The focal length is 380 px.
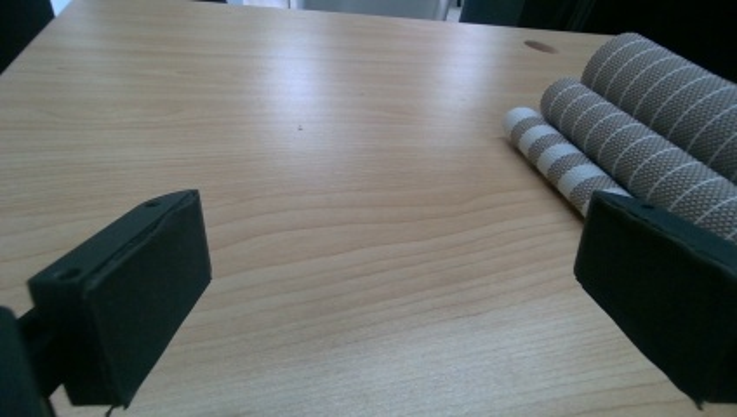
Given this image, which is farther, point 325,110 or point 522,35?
point 522,35

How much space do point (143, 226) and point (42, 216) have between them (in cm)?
13.9

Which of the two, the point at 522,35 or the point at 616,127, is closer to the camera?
the point at 616,127

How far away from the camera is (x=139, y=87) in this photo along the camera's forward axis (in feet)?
0.860

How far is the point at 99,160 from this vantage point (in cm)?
19.9

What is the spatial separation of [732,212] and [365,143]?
19.0cm

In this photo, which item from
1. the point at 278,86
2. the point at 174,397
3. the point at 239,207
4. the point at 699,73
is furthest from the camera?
the point at 278,86

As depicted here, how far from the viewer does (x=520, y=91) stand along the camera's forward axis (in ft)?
1.215

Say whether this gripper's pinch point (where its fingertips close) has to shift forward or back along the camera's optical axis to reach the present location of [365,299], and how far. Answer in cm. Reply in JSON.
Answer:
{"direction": "forward", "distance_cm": 4.6}

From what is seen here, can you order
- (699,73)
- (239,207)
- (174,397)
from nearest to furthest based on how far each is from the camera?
1. (174,397)
2. (239,207)
3. (699,73)

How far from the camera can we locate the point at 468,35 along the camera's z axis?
19.36 inches

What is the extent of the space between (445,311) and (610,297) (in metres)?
0.085

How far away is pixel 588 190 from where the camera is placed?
213 mm

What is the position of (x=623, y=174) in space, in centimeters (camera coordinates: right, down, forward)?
(14.3, -1.9, 21.1)

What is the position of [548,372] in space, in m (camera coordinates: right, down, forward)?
(0.070, 0.063, 0.145)

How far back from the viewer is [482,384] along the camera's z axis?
13.8 cm

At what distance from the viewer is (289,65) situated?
1.088ft

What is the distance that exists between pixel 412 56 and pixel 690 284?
376 millimetres

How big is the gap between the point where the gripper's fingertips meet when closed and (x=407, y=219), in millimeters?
89

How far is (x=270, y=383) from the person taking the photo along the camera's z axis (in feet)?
0.416

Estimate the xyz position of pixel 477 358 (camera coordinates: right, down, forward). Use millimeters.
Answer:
(42, 58, 145)

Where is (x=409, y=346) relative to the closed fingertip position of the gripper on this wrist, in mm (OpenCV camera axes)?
(6, 51, 33)

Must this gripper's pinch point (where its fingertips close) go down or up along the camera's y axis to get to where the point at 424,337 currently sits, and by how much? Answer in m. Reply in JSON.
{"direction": "down", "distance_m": 0.049}

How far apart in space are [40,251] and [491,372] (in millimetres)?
185

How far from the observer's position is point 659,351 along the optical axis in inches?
2.67

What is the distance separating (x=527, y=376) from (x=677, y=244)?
0.315 ft

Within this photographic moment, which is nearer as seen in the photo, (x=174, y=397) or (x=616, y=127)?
(x=174, y=397)
